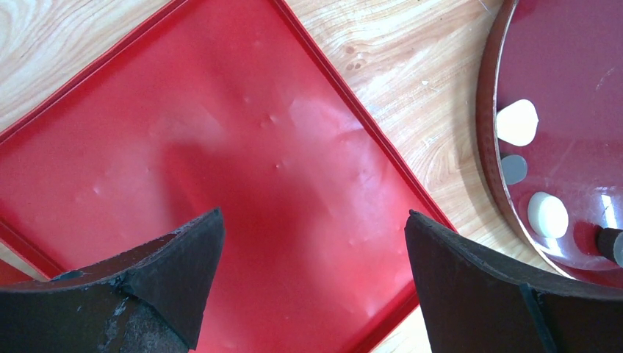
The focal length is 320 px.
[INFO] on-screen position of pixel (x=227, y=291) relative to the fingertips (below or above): below
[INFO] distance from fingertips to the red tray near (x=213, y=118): 9.1 centimeters
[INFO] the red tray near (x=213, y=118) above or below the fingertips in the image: above
